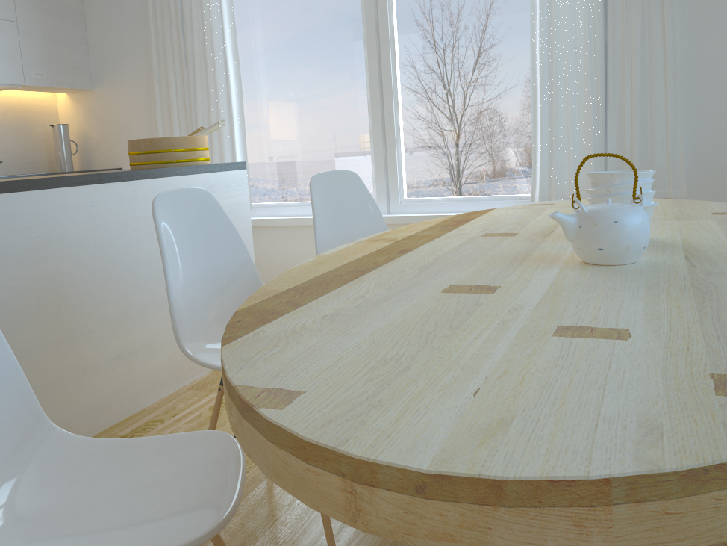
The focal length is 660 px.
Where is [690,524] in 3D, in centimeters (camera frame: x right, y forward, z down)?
(25, 51, 19)

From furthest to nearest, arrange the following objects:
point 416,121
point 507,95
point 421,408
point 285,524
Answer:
point 416,121 → point 507,95 → point 285,524 → point 421,408

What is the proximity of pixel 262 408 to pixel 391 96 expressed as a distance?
142 inches

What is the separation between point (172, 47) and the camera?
4490mm

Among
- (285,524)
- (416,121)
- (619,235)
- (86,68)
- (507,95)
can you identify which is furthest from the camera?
(86,68)

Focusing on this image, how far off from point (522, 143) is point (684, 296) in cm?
298

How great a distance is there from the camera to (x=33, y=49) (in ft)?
14.6

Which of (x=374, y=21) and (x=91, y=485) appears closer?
(x=91, y=485)

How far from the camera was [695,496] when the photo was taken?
20.1 inches

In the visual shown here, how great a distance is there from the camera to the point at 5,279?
6.89ft

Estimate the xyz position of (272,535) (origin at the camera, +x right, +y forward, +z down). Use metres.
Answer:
(-0.24, 1.76, 0.68)

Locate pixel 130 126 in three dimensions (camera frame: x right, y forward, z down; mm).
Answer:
(-1736, 4847, -1088)

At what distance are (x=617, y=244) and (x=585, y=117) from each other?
249cm

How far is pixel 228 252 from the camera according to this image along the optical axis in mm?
1937

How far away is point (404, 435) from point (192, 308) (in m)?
1.26

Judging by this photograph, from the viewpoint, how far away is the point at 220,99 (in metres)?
4.38

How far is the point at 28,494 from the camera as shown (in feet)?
3.56

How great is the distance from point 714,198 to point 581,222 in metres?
2.60

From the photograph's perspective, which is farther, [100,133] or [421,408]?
[100,133]

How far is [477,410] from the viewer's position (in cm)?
63

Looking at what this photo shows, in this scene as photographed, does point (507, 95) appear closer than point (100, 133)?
Yes

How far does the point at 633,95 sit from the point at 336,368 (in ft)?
10.3

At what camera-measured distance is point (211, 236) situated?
190 centimetres
